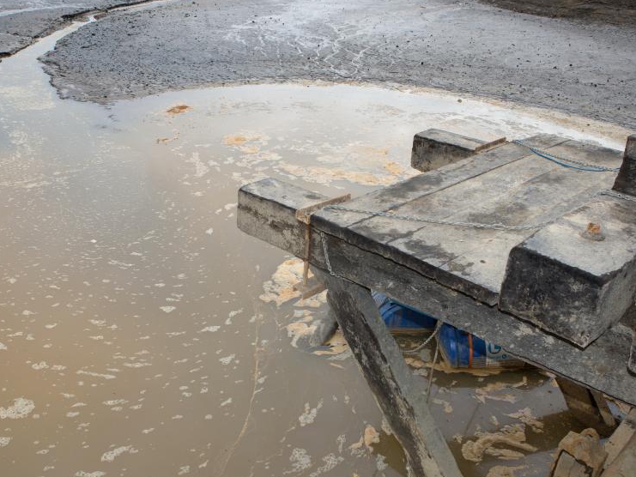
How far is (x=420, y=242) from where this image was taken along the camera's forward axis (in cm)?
232

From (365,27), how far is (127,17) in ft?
16.1

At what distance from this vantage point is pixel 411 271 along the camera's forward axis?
2.28 m

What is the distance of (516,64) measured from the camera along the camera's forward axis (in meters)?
10.8

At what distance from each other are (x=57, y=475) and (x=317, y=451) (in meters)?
1.29

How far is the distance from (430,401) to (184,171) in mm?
3726

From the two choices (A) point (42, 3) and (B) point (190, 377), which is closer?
(B) point (190, 377)

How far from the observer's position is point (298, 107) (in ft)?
27.7

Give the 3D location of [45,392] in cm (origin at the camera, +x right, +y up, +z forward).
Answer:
(-153, -86, 362)

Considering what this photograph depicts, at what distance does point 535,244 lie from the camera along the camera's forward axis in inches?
74.7

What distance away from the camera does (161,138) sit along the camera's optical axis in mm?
7305

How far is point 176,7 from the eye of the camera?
49.0 feet

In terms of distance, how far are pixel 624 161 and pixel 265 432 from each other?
2.22 metres

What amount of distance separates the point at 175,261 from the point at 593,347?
3449 mm

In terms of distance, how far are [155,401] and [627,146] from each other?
2696mm

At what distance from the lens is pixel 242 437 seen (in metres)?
3.46

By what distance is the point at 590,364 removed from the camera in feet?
7.14

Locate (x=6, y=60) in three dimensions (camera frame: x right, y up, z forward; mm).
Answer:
(-4978, 2845, 10281)

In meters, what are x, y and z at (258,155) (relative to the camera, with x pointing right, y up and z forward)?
(-0.63, 0.87, 6.86)

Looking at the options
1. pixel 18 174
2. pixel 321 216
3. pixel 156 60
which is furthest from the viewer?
pixel 156 60

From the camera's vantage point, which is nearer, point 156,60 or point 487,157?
point 487,157

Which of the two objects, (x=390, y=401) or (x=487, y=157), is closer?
(x=390, y=401)

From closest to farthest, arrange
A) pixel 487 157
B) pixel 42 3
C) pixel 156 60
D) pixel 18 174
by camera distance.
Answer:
pixel 487 157 < pixel 18 174 < pixel 156 60 < pixel 42 3
